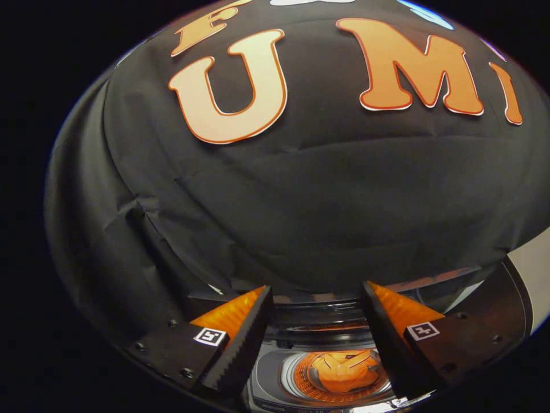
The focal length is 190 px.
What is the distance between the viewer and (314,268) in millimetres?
603

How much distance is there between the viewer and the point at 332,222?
0.476 metres

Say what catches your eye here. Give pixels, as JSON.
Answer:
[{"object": "drum", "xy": [302, 376]}, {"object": "lid", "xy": [315, 313]}, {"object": "clothes", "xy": [345, 370]}, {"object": "washing machine", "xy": [272, 381]}]

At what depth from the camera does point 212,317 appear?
95mm

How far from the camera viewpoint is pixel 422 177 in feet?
1.121

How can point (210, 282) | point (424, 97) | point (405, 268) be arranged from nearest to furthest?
point (424, 97)
point (405, 268)
point (210, 282)

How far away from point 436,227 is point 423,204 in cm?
12.0

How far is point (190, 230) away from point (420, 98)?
0.770 metres

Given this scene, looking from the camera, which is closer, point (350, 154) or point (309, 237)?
point (350, 154)

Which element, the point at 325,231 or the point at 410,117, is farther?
the point at 325,231

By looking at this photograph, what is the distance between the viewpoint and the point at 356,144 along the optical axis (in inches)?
13.72

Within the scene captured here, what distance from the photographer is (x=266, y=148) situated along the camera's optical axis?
406mm

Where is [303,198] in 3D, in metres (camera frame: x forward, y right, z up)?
(0.457, 0.070, 0.022)

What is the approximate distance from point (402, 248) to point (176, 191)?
0.743m

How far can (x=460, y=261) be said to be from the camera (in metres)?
0.442

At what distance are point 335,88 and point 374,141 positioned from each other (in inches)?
6.10

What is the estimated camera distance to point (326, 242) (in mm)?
521

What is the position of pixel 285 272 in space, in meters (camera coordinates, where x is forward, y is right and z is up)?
(0.653, 0.029, -0.275)
